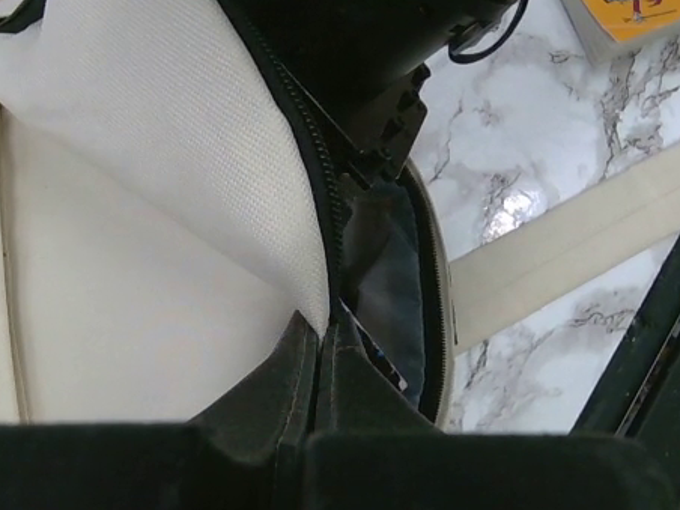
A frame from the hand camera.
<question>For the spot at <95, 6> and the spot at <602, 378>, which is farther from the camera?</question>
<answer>The spot at <602, 378>.</answer>
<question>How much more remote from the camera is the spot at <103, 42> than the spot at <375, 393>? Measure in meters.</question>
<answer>Roughly 0.060 metres.</answer>
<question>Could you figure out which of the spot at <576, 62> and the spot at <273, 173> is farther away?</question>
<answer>The spot at <576, 62>.</answer>
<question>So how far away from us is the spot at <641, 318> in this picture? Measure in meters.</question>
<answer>Roughly 0.351 metres.</answer>
